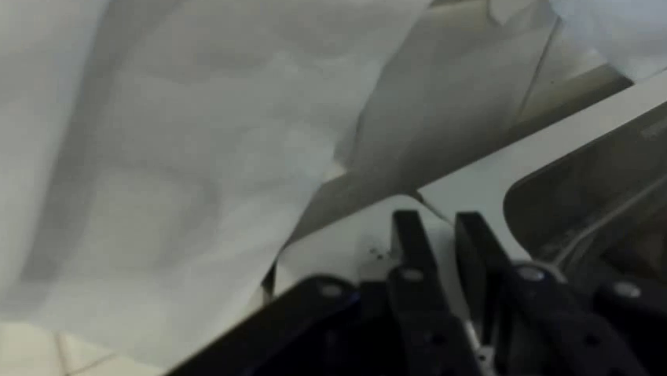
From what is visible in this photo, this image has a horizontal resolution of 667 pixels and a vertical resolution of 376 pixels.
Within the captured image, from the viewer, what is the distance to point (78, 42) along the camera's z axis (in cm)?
10.2

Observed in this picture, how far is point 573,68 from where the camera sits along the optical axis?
0.293 meters

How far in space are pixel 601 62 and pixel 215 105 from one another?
24.2 centimetres

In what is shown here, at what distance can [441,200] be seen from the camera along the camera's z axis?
0.230 m

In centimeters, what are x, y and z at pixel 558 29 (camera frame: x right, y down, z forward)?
(10.1, -7.1, 25.8)

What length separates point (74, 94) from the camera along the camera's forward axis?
0.104 meters

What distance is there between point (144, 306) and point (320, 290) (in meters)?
0.067

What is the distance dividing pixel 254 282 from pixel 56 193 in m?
0.059

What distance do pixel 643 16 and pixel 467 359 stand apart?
152 mm

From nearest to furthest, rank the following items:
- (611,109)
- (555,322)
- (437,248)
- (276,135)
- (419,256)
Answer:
(555,322)
(419,256)
(276,135)
(437,248)
(611,109)

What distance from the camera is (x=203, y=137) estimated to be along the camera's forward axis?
15.1cm

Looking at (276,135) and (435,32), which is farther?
(435,32)

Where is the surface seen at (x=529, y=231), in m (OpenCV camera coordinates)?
(0.078, 0.017, 0.229)

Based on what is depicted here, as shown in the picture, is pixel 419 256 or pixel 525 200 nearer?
pixel 419 256

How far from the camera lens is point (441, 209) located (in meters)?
0.226

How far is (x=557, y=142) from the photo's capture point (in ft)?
0.877

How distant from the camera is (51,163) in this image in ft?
0.352

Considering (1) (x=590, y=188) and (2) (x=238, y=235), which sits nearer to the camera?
(2) (x=238, y=235)

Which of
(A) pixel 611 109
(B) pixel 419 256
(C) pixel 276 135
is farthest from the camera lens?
(A) pixel 611 109

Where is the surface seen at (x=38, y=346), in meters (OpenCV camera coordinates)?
(-0.091, 0.049, 0.178)

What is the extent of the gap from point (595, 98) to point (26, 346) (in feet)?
1.022

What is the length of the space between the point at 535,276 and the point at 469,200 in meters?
0.107

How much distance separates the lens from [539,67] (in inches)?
10.57
